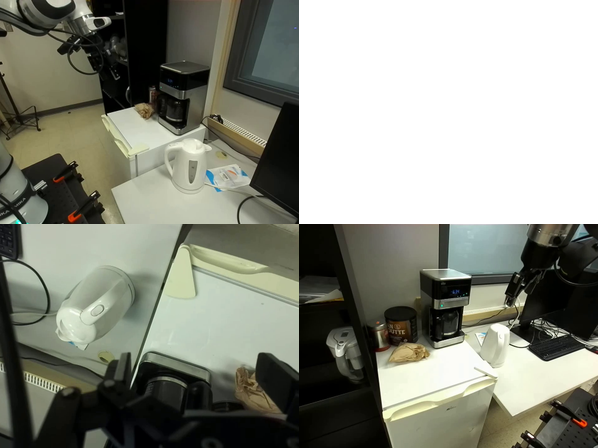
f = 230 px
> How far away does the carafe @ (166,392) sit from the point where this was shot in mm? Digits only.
547
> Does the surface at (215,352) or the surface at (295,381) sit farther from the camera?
surface at (215,352)
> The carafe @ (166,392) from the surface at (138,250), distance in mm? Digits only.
425
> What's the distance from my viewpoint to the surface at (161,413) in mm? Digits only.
88
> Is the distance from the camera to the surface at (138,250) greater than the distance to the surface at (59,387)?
nope
